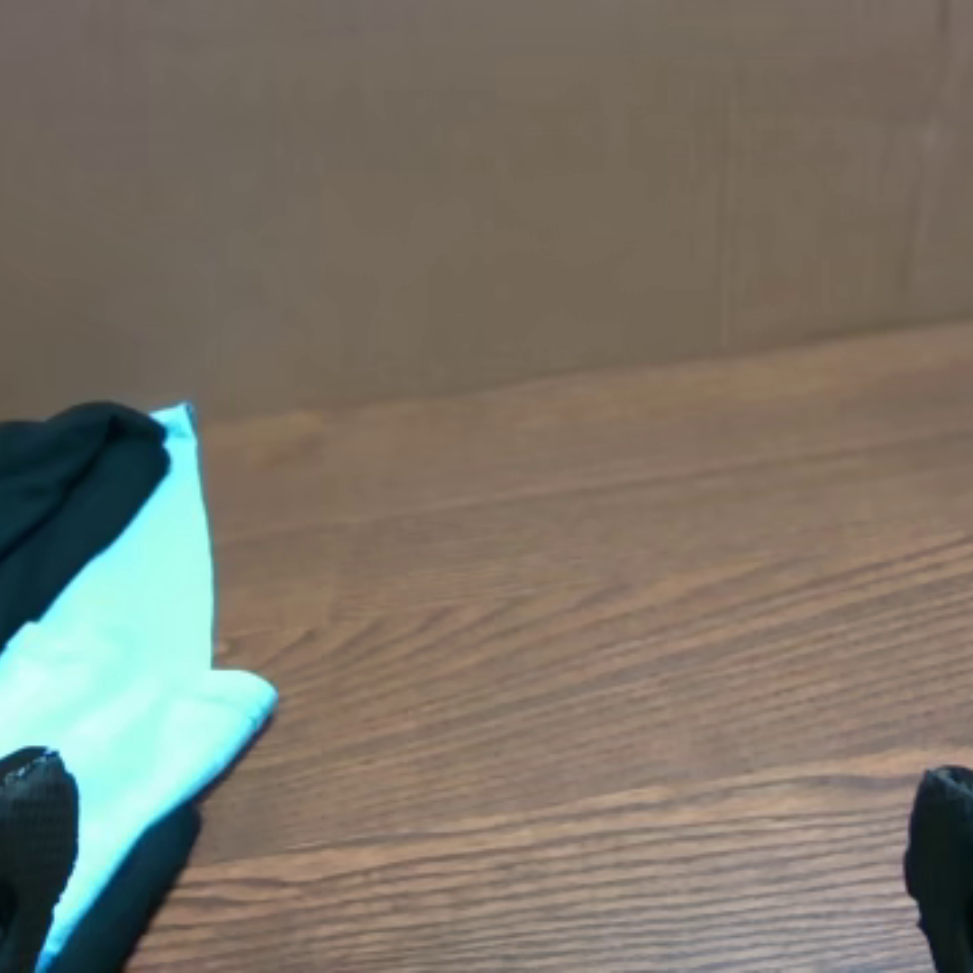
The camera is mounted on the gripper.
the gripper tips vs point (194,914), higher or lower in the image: Higher
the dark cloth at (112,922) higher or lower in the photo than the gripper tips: Lower
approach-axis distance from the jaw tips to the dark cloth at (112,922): 0.111 m
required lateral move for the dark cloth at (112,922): Left
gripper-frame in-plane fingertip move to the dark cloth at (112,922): Left 0.119 m / down 0.166 m
